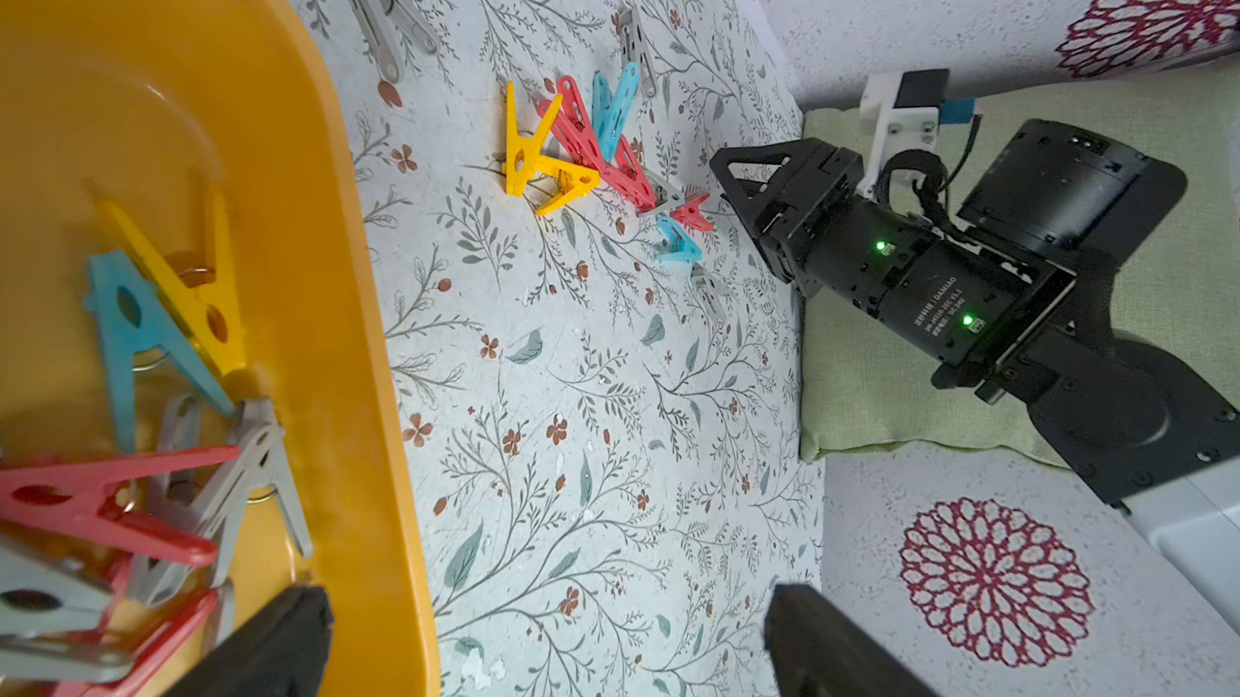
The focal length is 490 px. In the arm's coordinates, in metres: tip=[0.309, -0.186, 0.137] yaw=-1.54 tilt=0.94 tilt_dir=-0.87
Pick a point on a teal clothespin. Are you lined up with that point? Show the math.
Teal clothespin: pixel (138, 326)
Spot straight below the gripper: (360, 519)
Offset right in the picture: about -0.051 m
Offset up in the picture: about 0.056 m
Picture right, in the arm's axes = (cos(yaw), sin(yaw)) = (cos(-1.54), sin(-1.54)) = (0.031, -1.000)
Picture up, in the arm's axes = (-sin(yaw), cos(yaw)) = (1.000, 0.031)
Move = offset right * picture right + offset up * picture up = -0.051 * (0.031, -1.000) + 0.056 * (1.000, 0.031) = (0.054, 0.053) m
New position = tip + move = (0.309, -0.186) + (0.054, 0.053) = (0.363, -0.133) m
Length of the move = sqrt(0.054^2 + 0.053^2) = 0.076 m
Lined up (within 0.02 m)? 0.076 >= 0.02, so no
